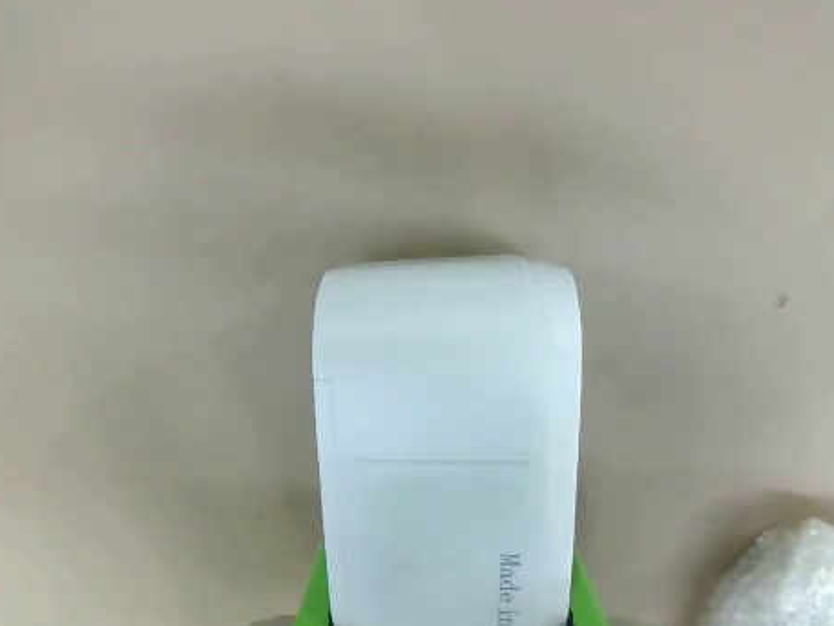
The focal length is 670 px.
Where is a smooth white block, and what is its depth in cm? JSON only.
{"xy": [446, 364], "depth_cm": 10.4}
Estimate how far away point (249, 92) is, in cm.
17.2
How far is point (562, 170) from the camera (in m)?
0.168
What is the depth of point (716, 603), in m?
0.180
